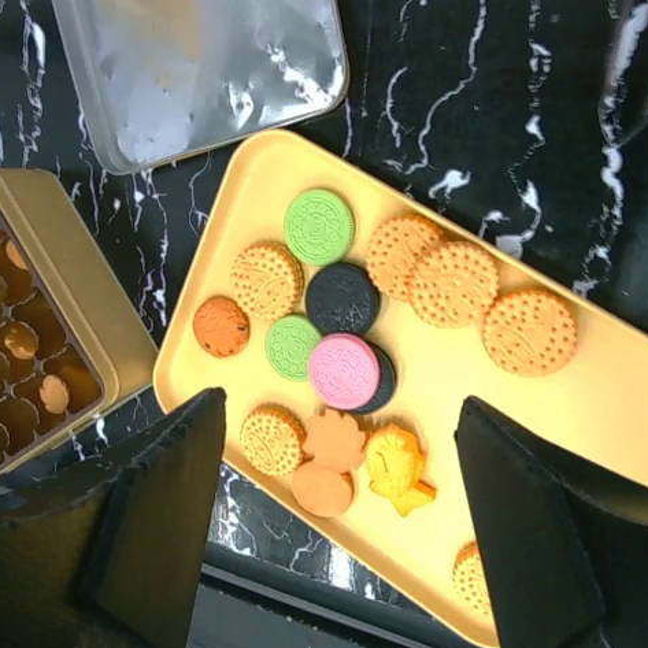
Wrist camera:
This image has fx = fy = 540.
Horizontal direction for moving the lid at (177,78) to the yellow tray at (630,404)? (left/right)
Right.
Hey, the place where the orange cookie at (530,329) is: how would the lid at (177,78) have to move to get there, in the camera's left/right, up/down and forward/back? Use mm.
Right by 201 mm, down by 158 mm, back by 57 mm.
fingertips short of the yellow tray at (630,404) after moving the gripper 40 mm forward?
Yes.
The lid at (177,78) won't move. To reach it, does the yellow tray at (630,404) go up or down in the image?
Up.
